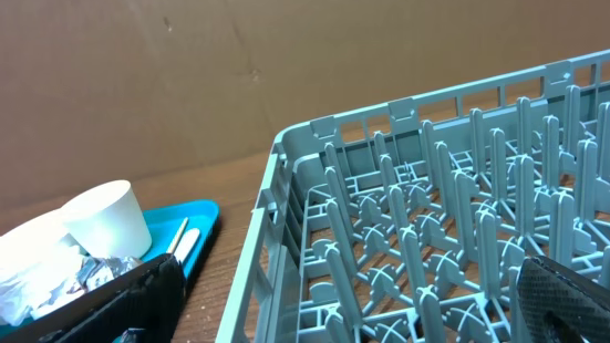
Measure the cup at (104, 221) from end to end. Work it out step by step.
Physical size ~ 8.7 cm
Edge pixels: (91, 190), (119, 256)
Size in the image = sqrt((119 - 91)**2 + (256 - 190)**2) = 72 px
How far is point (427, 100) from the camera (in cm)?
42.0
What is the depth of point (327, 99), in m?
0.61
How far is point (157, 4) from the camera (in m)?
0.54
